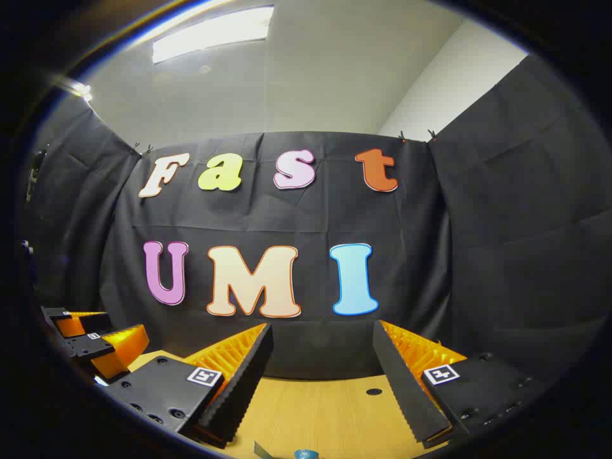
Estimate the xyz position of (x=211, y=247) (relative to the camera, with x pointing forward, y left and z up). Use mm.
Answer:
(804, 402, -84)

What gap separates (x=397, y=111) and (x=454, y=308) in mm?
2313

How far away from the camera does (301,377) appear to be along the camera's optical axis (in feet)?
2.063

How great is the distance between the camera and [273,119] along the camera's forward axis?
2246 mm

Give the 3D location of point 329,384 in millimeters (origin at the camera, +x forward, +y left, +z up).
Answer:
(612, -78, -725)

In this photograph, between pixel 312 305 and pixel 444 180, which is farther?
pixel 444 180

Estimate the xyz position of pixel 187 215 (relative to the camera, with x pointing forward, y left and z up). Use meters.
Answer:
(0.858, 0.566, 0.080)

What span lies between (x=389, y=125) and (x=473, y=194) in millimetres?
1852

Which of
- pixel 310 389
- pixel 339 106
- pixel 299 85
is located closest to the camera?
pixel 310 389

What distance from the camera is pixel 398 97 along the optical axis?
1712 mm

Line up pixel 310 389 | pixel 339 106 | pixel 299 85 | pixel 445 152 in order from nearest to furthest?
pixel 310 389, pixel 445 152, pixel 299 85, pixel 339 106

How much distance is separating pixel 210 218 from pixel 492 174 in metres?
1.275

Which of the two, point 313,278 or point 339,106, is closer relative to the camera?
point 313,278

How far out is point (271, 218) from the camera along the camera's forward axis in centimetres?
87.4

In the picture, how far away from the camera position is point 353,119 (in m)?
2.210

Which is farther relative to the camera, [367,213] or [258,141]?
[258,141]

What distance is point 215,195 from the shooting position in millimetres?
913

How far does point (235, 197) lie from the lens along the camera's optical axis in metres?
0.910

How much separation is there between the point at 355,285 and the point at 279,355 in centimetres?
45.2

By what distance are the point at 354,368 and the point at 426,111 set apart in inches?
84.10

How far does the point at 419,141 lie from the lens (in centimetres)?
103.2

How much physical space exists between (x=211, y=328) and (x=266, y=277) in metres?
0.352

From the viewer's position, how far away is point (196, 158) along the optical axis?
1.010m
